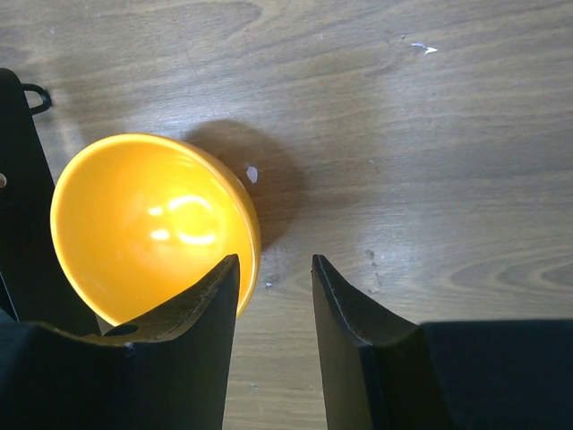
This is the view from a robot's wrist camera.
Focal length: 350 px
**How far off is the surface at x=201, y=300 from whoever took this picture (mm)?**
Depth: 94 mm.

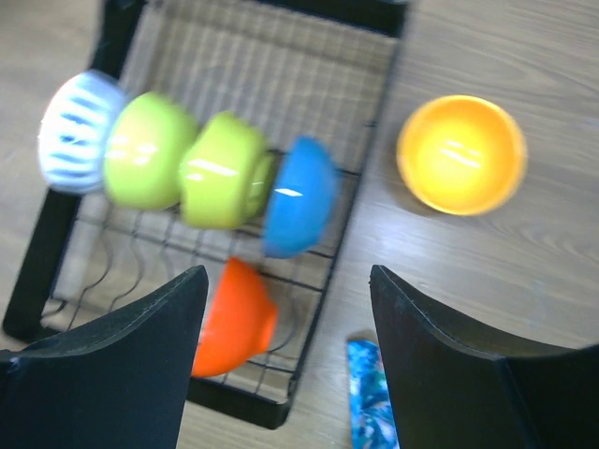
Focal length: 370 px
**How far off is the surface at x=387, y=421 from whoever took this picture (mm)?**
Depth: 322 mm.

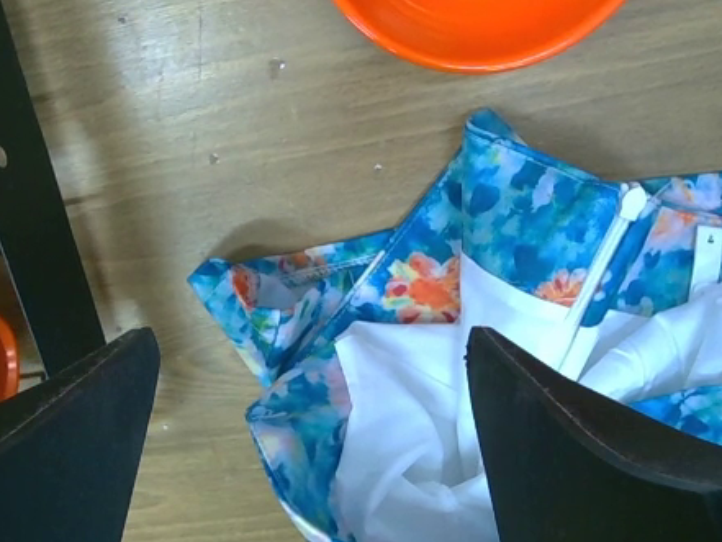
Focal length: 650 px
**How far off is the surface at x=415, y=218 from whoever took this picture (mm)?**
Depth: 273 mm.

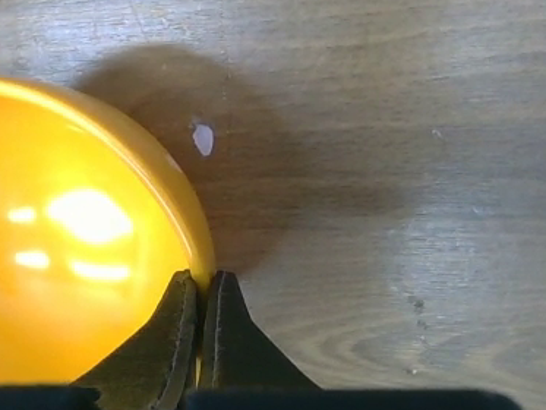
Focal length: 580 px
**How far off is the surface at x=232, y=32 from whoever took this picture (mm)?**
Depth: 171 mm.

